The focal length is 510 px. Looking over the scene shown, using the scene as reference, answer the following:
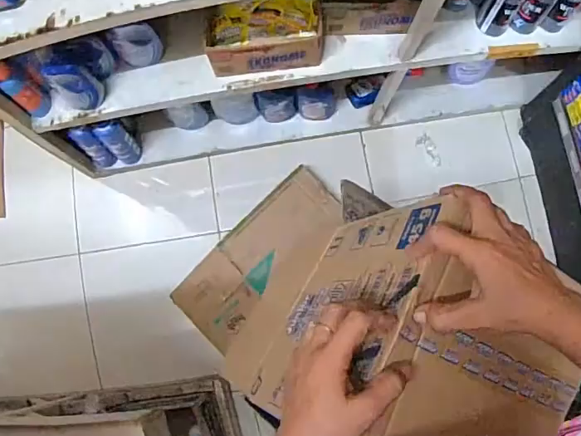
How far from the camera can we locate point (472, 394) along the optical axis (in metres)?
0.41

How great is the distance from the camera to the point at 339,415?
0.34 m

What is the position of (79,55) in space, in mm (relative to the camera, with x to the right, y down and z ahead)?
(-401, -282, 858)

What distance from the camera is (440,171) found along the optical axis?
1324 millimetres

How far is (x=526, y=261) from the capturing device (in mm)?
354

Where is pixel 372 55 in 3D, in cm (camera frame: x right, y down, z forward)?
(15.2, -30.8, 93.2)

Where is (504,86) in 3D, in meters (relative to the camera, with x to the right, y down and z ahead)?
(0.590, -0.363, 1.303)

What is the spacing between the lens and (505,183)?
1308mm

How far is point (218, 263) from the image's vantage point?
4.220ft

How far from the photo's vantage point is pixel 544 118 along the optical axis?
1240mm

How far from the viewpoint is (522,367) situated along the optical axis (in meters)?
0.42

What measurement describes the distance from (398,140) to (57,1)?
37.96 inches

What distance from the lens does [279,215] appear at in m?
1.29
